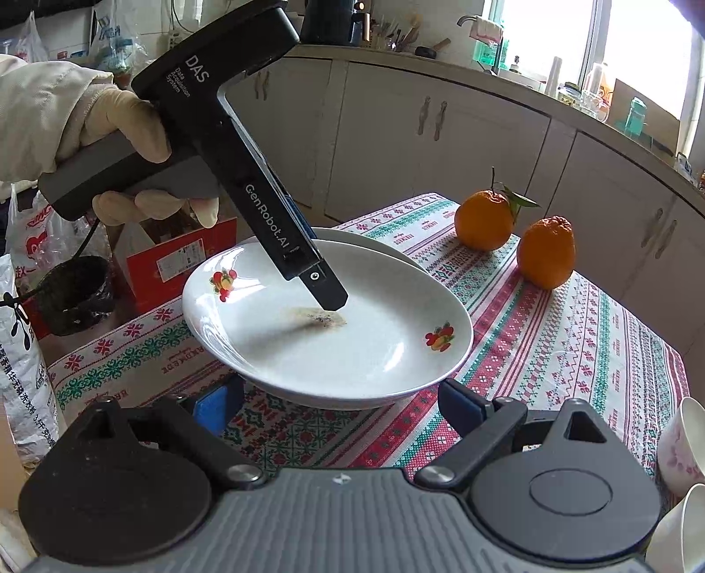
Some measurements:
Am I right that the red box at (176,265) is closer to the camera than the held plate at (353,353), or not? No.
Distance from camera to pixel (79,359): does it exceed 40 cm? No.
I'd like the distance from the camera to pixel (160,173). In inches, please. About 6.3 in.
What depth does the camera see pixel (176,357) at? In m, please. About 0.210 m.
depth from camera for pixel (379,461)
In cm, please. About 17.8 cm.
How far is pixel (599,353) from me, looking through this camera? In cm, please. About 28.9 cm.
